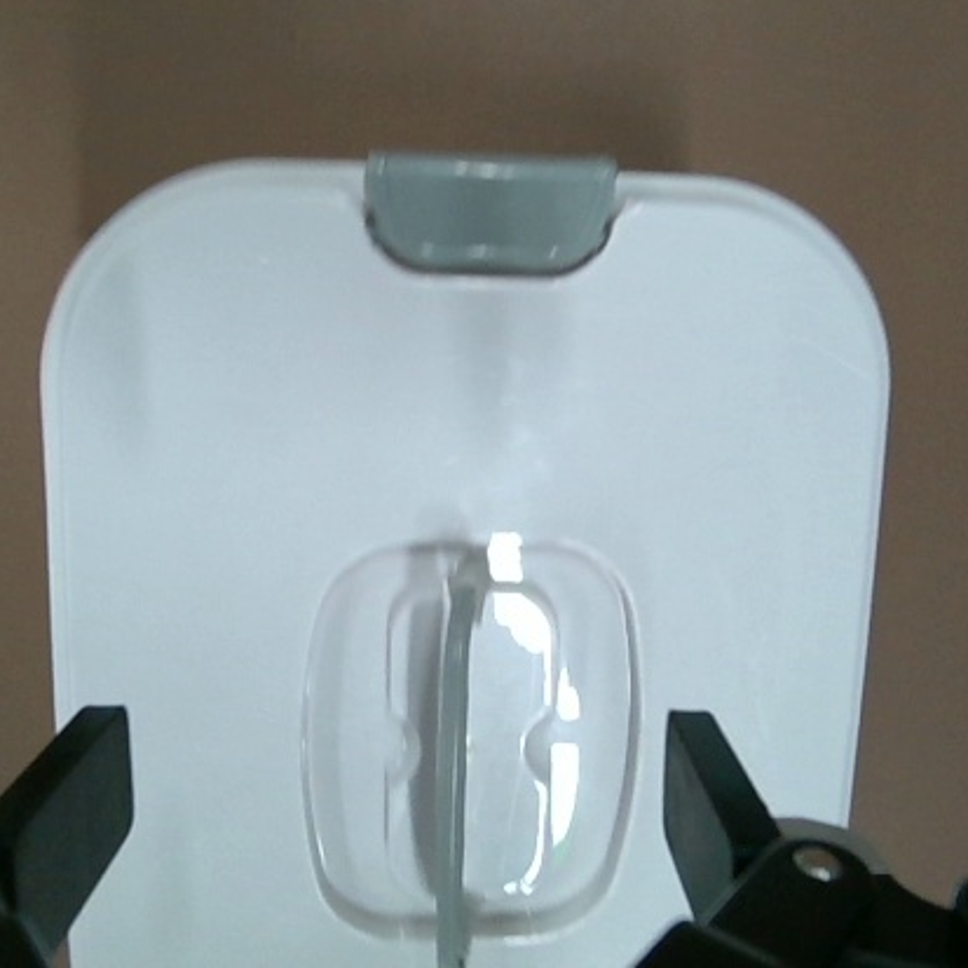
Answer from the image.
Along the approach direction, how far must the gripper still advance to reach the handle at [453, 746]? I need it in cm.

Approximately 8.9 cm

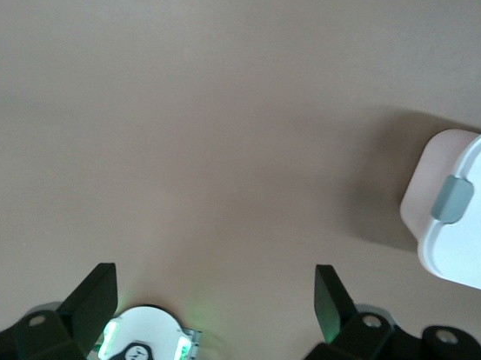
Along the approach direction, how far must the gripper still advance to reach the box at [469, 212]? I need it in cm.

Approximately 29.7 cm

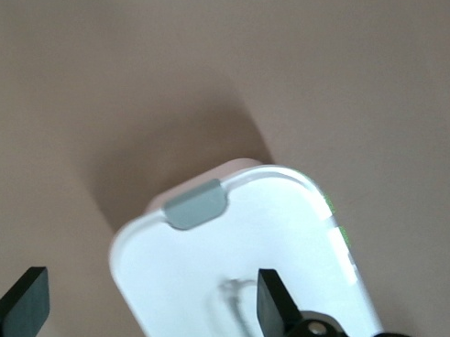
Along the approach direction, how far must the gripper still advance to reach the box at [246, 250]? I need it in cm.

Approximately 19.9 cm

